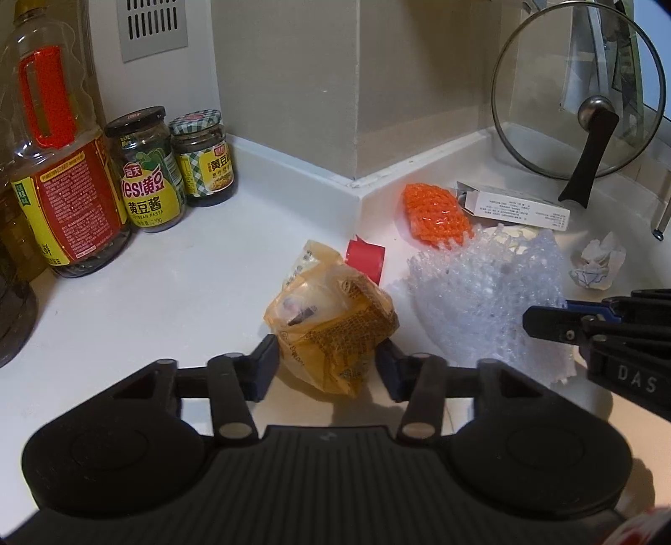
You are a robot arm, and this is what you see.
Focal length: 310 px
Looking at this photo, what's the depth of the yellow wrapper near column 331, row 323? approx. 14.8 centimeters
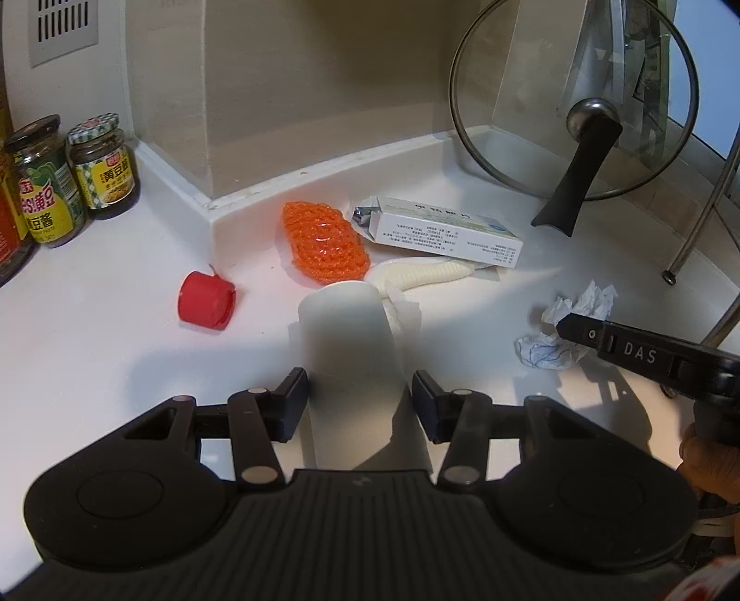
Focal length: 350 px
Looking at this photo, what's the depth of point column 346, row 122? approx. 26.3 centimeters
